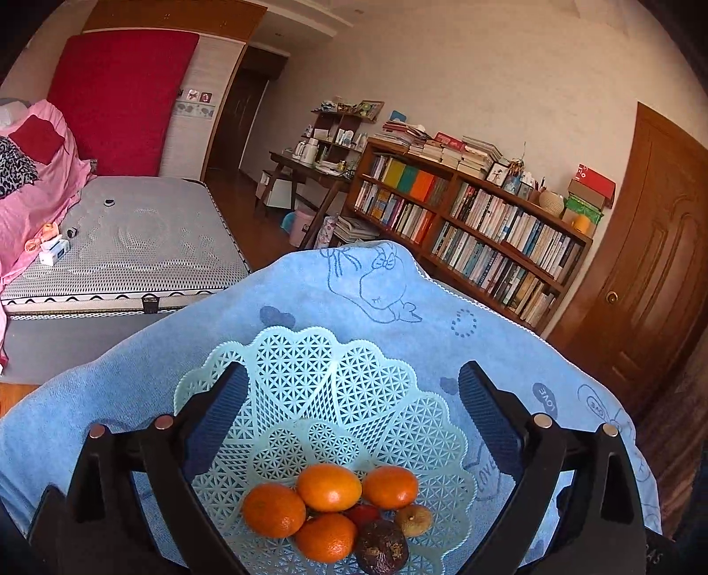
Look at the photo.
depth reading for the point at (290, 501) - 123 millimetres
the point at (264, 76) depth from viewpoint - 3968 millimetres
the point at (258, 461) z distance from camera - 164 millimetres
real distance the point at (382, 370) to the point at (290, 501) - 139 millimetres
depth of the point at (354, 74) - 2292 millimetres
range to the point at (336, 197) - 2185 millimetres
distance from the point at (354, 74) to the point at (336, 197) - 1592 millimetres
